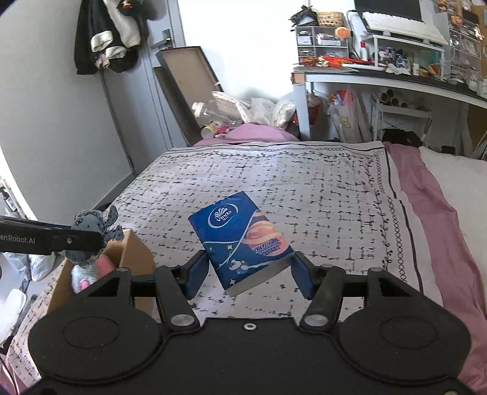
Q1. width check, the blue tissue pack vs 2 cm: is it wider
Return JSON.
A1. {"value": true}

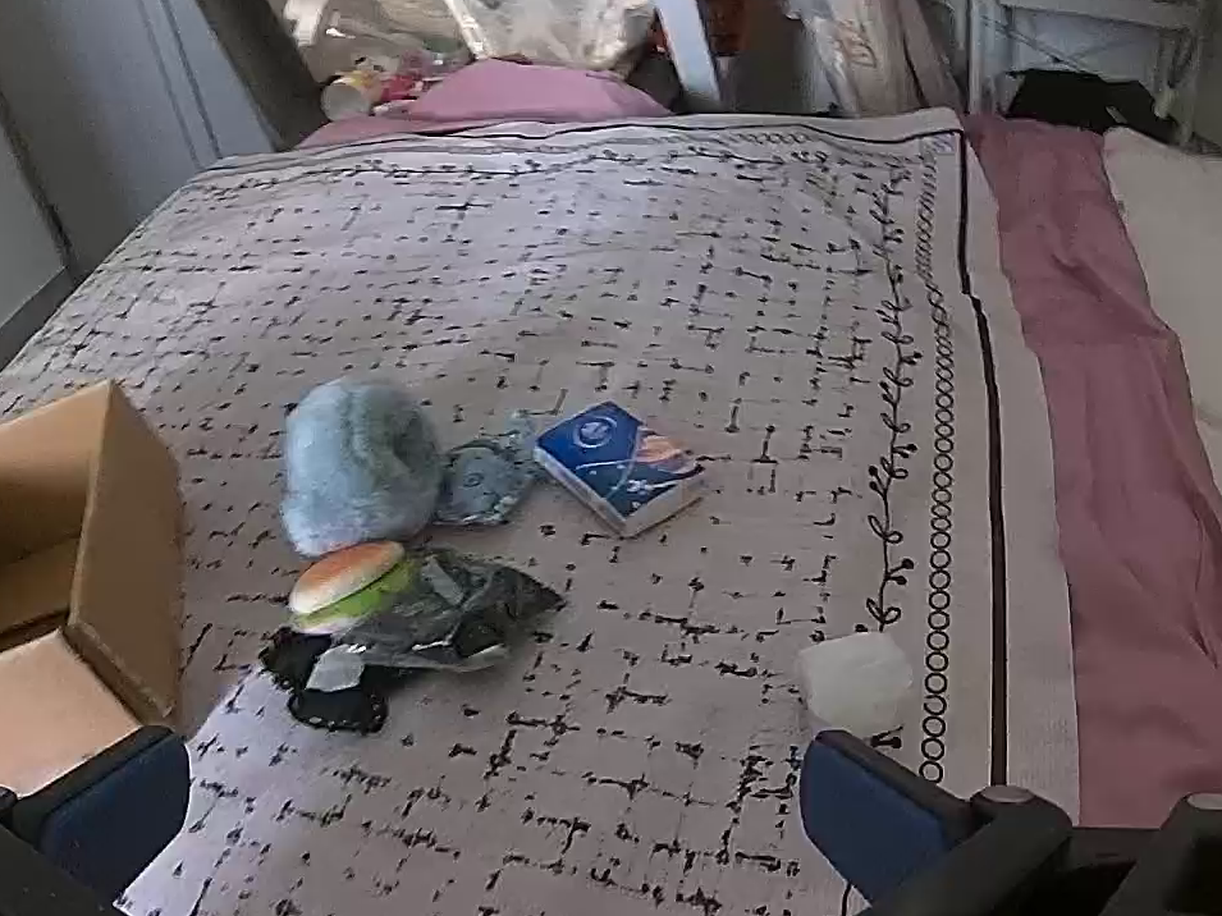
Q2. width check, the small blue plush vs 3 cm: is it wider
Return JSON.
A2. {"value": true}

